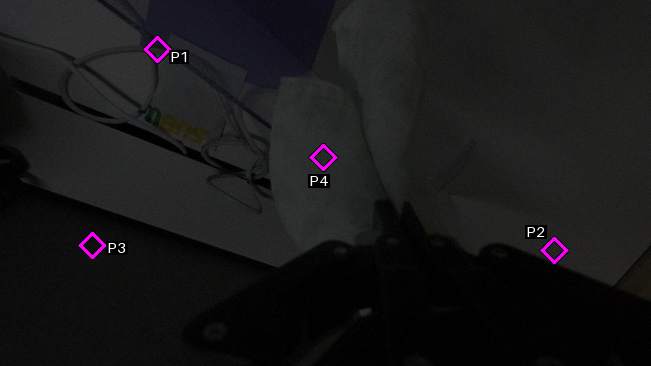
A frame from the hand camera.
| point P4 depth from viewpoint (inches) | 7 |
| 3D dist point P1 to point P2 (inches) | 35 |
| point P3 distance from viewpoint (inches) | 25 |
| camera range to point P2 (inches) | 33 |
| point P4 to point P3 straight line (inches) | 24 |
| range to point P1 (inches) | 23 |
